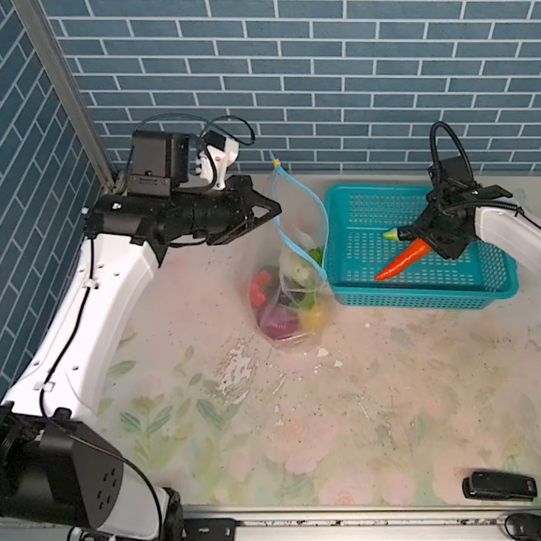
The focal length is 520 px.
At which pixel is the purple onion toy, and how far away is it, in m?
(278, 322), 0.918 m
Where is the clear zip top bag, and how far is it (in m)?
(297, 305), 0.838 m
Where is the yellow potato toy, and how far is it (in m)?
(317, 315), 0.912 m
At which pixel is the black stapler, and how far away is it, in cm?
(483, 485), 77.3 cm
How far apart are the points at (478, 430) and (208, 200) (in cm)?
58.2
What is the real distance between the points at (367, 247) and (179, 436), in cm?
50.1
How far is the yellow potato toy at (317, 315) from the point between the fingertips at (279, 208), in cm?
24.0
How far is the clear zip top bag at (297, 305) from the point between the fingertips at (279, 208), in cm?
17.0
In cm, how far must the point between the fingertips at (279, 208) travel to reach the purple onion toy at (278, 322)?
25.0
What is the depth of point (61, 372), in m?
0.436
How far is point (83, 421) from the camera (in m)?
0.432
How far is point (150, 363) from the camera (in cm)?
93.9
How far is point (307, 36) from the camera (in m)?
0.998
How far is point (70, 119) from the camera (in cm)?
111.0
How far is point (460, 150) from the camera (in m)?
0.957
